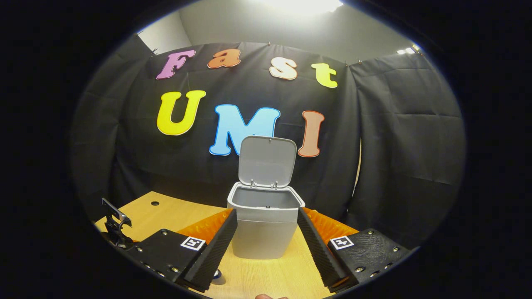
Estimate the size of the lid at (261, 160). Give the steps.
True size ≈ 18.4 cm
Edge pixels: (239, 158), (294, 165)
Apparent size = √((294 - 239)² + (165 - 158)²) = 55 px
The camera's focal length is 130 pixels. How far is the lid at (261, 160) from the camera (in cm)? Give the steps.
Distance from the camera = focal length · true size / apparent size = 130 · 18.4 / 55 = 43.5 cm
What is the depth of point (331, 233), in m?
0.081
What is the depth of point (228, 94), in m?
0.624
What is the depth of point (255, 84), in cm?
64.5
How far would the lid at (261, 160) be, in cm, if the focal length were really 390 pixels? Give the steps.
Distance from the camera = focal length · true size / apparent size = 390 · 18.4 / 55 = 130.5 cm
